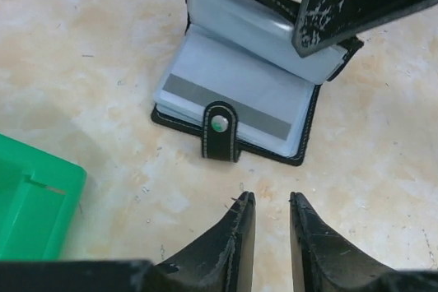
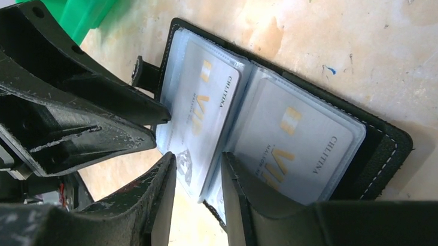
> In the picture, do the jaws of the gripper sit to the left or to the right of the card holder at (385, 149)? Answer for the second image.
Left.
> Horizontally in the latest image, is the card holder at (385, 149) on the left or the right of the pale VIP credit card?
Right.
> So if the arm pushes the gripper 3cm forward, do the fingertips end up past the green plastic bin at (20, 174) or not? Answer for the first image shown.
Yes.
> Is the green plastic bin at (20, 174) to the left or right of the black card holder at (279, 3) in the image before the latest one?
Left.
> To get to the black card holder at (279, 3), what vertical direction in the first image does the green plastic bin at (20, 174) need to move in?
Up.
